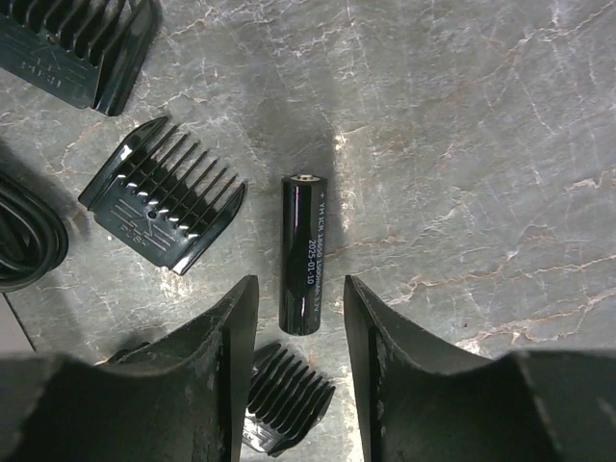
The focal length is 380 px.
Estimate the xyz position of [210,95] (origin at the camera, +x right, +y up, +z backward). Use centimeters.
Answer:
(-3.6, 5.1, -14.1)

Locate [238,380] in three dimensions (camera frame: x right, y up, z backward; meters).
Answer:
(-0.018, -0.040, -0.100)

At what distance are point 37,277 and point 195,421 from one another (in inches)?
4.45

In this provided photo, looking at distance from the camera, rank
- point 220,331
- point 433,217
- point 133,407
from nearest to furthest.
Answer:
point 133,407
point 220,331
point 433,217

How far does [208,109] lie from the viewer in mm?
143

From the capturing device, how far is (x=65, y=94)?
0.426 feet

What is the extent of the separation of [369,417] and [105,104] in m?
0.131

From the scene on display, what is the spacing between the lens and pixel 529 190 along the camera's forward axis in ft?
0.537

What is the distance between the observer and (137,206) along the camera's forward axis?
14.2cm

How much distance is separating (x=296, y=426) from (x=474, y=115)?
16.2cm

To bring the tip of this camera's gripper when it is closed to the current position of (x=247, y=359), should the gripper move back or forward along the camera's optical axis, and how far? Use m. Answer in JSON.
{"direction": "back", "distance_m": 0.034}

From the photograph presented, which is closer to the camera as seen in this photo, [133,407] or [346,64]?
[133,407]

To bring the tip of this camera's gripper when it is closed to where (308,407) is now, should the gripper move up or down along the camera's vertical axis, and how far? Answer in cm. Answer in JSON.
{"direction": "down", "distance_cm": 6.5}

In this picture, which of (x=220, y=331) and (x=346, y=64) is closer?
(x=220, y=331)

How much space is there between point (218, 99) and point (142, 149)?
3.4 cm

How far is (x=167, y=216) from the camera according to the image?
14.5 cm

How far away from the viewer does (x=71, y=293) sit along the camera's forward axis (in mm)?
163

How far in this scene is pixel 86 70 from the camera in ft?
0.412

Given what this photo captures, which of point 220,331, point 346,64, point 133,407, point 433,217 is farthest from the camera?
point 433,217

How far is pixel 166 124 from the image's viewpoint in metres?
0.143

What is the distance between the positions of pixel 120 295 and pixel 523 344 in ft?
0.645

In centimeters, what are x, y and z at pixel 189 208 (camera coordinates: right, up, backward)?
(-4.6, 0.9, -14.7)

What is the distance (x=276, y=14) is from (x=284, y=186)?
6.1 centimetres

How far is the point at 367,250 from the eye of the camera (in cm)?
16.7

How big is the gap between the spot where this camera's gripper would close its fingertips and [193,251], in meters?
0.045

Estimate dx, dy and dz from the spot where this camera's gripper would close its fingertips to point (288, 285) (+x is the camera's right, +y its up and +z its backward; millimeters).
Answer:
(-5, -1, -5)
